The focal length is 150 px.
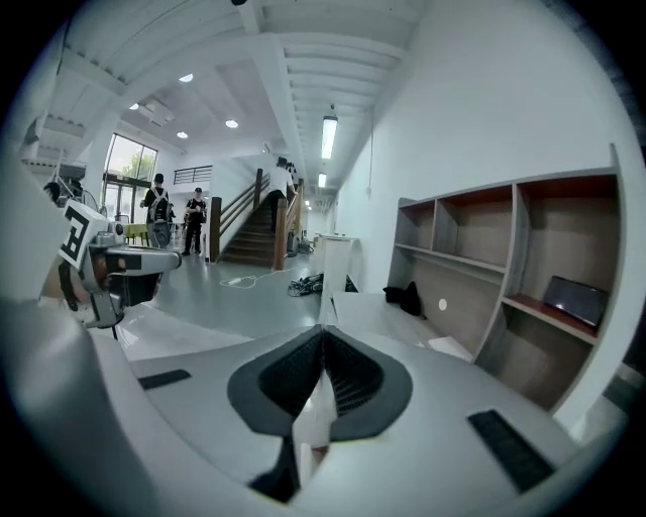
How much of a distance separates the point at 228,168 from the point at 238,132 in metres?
2.15

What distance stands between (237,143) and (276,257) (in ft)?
14.98

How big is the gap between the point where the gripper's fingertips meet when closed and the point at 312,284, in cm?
203.0

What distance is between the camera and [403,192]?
1.02 metres

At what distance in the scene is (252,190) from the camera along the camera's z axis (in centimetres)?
458.0

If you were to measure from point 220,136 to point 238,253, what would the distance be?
4.57 meters

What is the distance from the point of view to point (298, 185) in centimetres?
457.5

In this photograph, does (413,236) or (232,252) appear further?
(232,252)

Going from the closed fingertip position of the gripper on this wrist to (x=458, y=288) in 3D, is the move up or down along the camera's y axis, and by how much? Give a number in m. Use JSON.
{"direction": "down", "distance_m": 0.093}

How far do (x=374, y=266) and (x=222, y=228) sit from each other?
336.5 cm

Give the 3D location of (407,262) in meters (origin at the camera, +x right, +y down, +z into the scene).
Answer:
(0.499, 0.058, 0.848)

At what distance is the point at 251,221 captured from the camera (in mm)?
4163

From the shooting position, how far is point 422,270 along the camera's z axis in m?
0.74

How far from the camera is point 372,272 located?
1546 mm

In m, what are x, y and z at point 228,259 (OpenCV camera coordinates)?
(-2.076, 0.144, 2.984)

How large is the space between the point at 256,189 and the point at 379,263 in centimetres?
493.9

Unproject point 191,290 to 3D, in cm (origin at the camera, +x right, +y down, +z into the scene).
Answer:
(-166.8, 47.7, 152.1)

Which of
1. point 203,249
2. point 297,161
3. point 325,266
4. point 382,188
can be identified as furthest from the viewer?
point 297,161

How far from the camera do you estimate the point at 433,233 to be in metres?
0.52

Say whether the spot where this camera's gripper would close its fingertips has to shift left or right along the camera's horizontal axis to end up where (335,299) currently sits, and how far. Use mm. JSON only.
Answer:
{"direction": "right", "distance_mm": 71}

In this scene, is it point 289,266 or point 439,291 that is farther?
point 289,266

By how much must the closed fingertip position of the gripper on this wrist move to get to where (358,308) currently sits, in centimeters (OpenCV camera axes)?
(18.5, 23.7, 64.1)

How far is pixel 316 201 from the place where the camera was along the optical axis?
5.06 meters

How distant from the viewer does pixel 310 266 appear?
11.404 feet

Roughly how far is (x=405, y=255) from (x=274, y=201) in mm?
3332

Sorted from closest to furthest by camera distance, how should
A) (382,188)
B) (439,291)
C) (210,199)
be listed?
(439,291)
(382,188)
(210,199)

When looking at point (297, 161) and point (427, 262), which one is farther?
point (297, 161)
